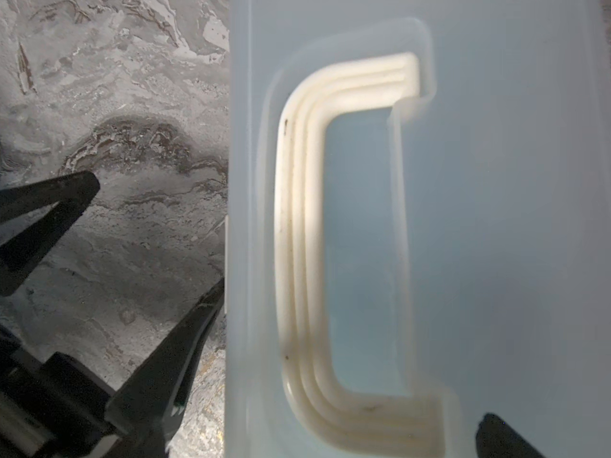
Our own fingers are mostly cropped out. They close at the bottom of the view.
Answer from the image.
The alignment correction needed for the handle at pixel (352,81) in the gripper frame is 0.3 in right and 3.5 in up.
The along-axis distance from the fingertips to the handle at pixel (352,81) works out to 3.1 in.
